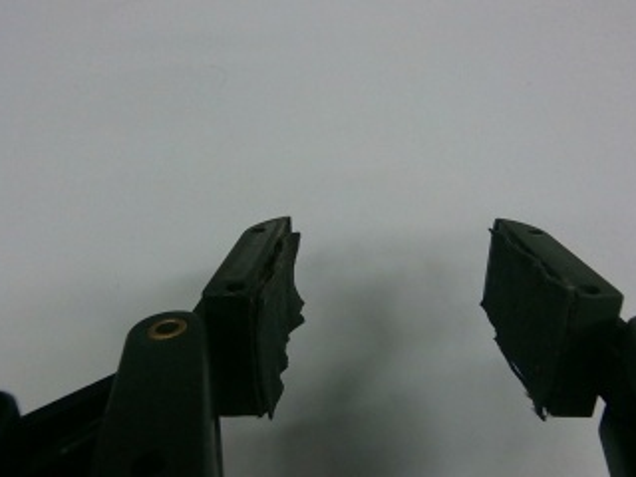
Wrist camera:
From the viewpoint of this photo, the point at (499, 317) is 3.8 in away.
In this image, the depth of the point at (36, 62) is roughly 8.2 in.
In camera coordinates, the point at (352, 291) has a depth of 5.6 in.
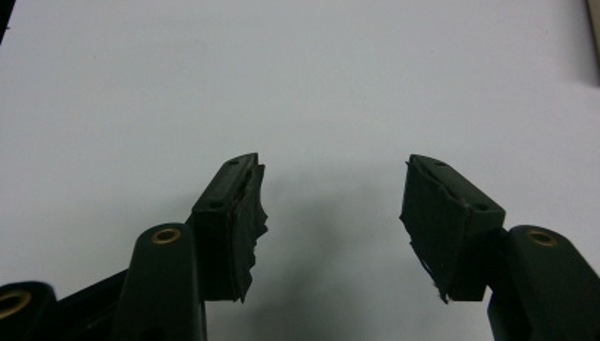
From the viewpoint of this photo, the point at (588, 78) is 7.3 in away.
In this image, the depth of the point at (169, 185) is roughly 5.8 in.
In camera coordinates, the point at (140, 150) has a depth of 6.2 in.
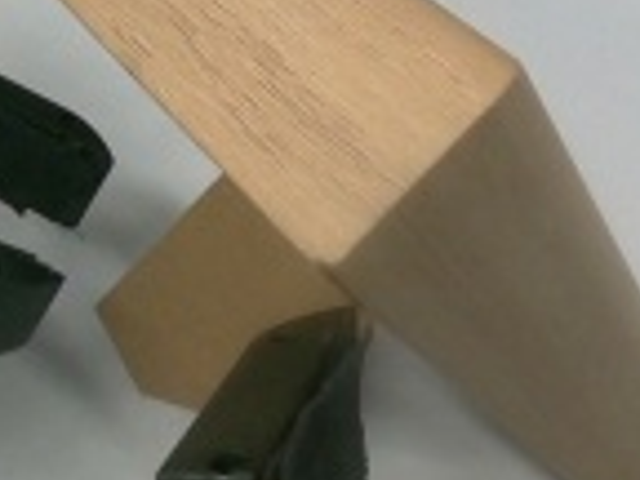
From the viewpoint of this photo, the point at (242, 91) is 4.3 in away.
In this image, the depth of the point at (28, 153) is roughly 8.2 in.
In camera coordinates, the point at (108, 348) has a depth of 9.5 in.
